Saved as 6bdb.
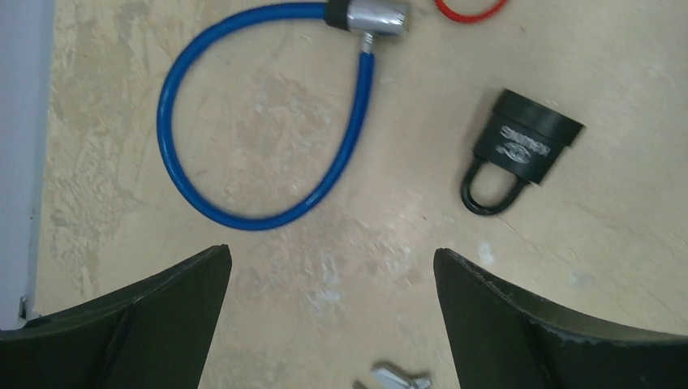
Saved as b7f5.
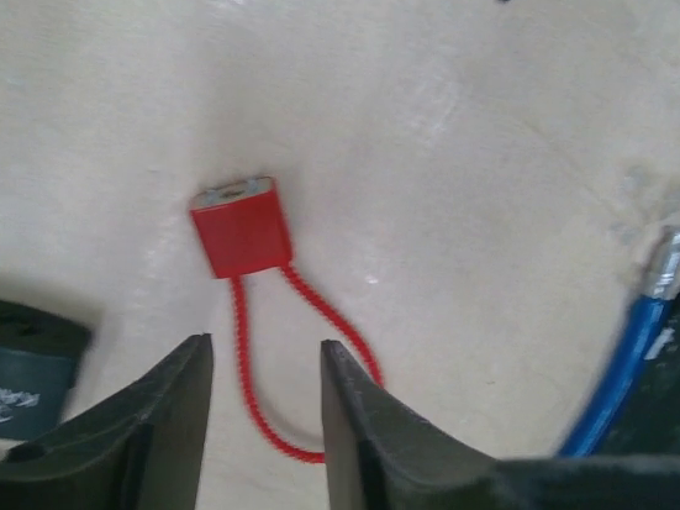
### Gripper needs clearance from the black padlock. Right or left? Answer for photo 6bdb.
left

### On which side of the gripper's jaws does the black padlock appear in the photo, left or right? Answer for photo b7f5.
left

